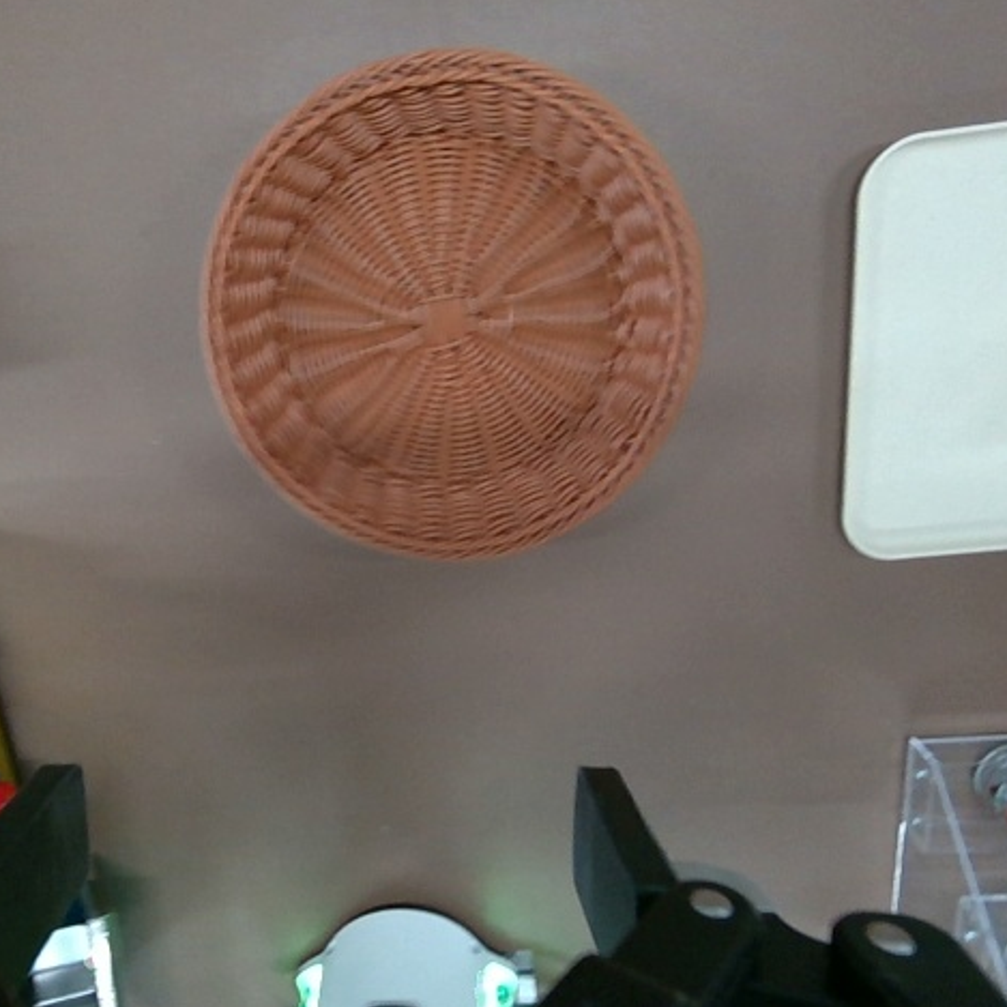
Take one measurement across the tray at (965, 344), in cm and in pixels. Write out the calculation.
Real size ≈ 26.8 cm
Opposite edges: (959, 127), (959, 552)
Size in pixels = 552 - 127 = 425 px
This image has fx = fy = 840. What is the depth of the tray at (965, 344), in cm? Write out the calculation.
Depth = focal length * real size / size in pixels = 840 * 26.8 / 425 = 53.0 cm
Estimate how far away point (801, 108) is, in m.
0.487
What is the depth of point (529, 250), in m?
0.510
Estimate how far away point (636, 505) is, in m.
0.572
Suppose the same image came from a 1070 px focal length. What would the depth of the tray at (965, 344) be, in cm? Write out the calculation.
Depth = focal length * real size / size in pixels = 1070 * 26.8 / 425 = 67.5 cm
